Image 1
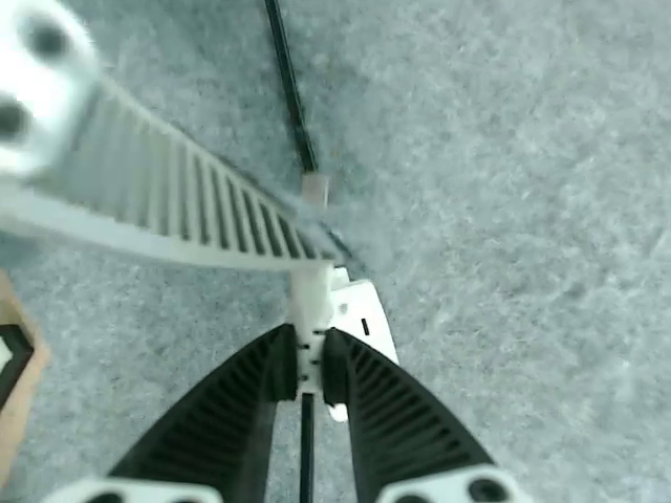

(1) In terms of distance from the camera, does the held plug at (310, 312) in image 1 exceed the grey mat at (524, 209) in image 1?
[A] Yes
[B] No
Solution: [B]
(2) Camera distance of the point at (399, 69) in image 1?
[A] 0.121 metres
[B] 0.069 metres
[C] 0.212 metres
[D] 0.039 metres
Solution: [C]
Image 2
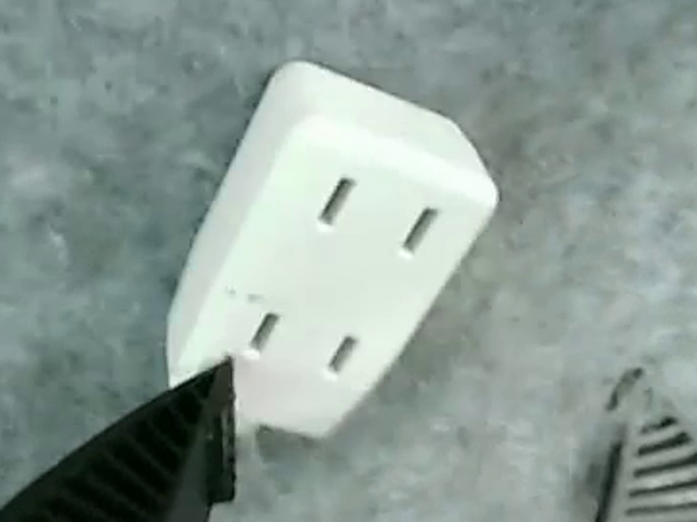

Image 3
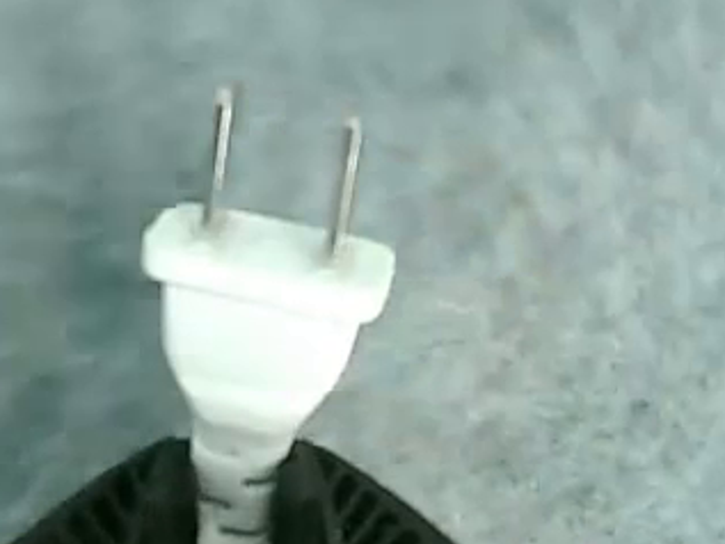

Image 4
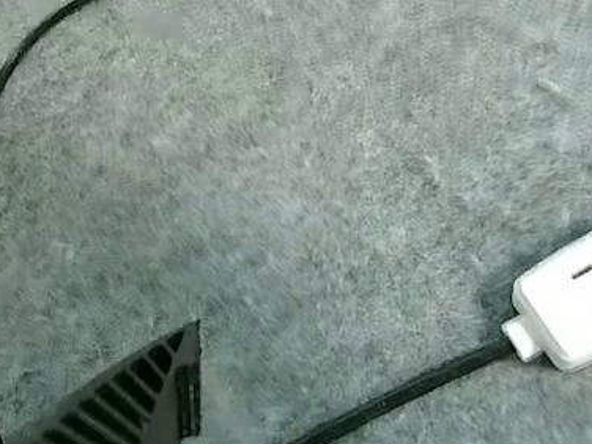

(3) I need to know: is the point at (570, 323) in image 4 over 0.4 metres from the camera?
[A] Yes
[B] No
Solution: [B]
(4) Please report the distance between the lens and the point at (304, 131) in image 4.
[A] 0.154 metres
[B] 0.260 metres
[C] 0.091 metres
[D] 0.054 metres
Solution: [B]
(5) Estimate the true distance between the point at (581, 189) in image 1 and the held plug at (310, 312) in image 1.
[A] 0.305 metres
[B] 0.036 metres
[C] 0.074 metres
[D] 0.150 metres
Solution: [D]
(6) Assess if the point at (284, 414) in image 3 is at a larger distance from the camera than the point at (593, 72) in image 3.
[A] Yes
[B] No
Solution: [B]
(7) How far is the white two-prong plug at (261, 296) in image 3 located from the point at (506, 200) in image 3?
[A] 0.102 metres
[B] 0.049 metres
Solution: [B]
